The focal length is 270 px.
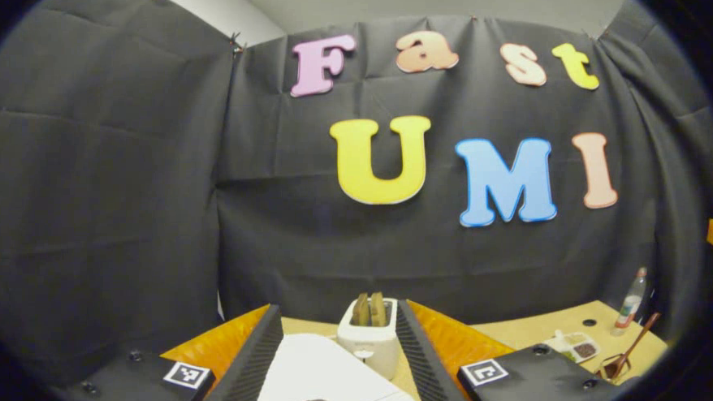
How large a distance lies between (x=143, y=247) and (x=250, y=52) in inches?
47.45

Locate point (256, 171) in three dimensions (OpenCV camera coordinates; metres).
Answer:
(-0.393, -0.128, 0.960)

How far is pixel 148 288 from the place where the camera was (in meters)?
0.619

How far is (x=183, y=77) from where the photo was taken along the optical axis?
798 mm

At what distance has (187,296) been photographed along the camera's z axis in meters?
0.778

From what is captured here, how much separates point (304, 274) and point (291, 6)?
9.870 feet

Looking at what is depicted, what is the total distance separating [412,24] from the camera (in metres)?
0.894

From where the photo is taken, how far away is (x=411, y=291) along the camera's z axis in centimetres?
77.9

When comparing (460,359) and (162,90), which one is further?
(162,90)

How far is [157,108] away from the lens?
2.277ft

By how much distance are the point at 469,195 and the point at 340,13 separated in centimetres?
272.7

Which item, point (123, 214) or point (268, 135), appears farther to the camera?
point (268, 135)

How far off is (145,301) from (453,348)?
956 mm

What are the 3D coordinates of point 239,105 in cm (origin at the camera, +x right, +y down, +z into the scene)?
(-54.2, -50.7, 104.6)

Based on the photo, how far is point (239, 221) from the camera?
0.949 m

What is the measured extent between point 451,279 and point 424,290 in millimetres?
94

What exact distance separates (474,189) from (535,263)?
347 mm

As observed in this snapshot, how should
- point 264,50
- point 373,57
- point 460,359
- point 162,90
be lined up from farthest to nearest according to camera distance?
point 264,50 > point 373,57 > point 162,90 > point 460,359

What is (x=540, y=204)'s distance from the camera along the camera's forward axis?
683 mm

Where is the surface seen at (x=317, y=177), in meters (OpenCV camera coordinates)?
(-0.135, -0.092, 0.896)

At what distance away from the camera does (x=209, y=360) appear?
77 millimetres

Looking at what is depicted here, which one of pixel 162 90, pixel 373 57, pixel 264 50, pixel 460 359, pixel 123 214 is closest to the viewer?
pixel 460 359

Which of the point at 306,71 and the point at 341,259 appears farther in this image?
the point at 306,71
